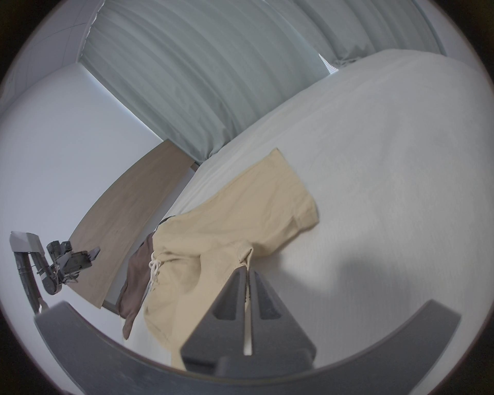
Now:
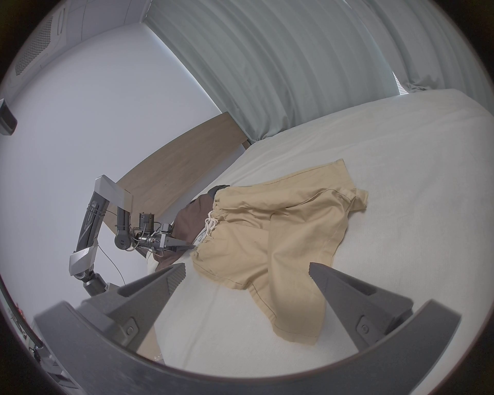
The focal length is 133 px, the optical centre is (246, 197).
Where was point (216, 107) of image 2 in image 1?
[157, 137]
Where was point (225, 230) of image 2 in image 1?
[168, 272]
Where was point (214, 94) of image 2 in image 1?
[152, 124]
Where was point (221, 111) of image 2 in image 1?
[162, 139]
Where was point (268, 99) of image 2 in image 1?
[204, 115]
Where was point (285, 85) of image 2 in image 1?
[217, 98]
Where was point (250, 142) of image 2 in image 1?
[198, 163]
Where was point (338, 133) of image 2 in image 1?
[274, 125]
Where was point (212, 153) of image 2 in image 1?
[160, 185]
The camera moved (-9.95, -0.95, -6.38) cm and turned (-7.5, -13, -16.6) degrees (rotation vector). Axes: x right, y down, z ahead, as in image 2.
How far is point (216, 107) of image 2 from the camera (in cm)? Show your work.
Same point in image 1: (157, 137)
Lens distortion: too large to triangulate
Estimated depth ~ 131.2 cm
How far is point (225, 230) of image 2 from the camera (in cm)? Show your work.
Same point in image 1: (168, 272)
Lens distortion: too large to triangulate
Estimated depth ~ 39.0 cm
